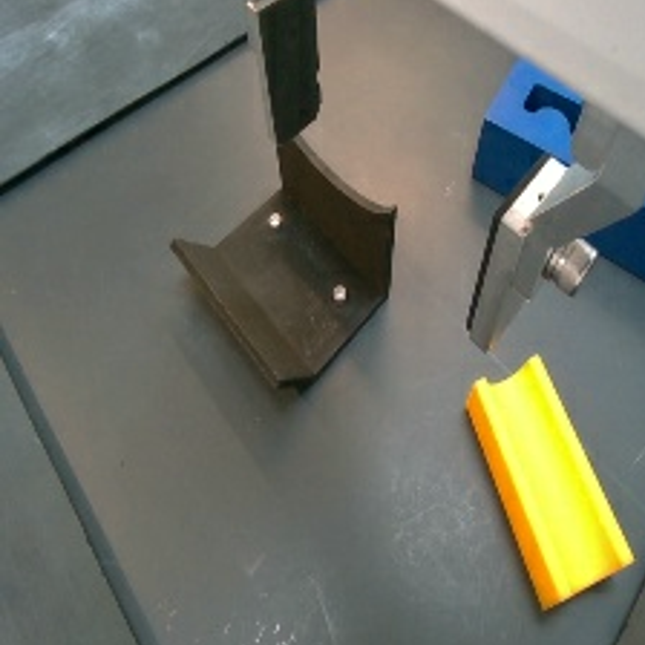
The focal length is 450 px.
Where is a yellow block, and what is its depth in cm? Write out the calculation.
Position in the image: (565, 531)
Opposite edges: (503, 499), (587, 461)
Span in the image = sqrt((587 - 503)^2 + (499 - 461)^2) = 92 px
Real span ≈ 5.1 cm
Depth = focal length * real span / span in the image = 450 * 5.1 / 92 = 24.9 cm
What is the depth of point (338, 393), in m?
0.310
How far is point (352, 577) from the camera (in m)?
0.259
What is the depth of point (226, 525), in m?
0.271
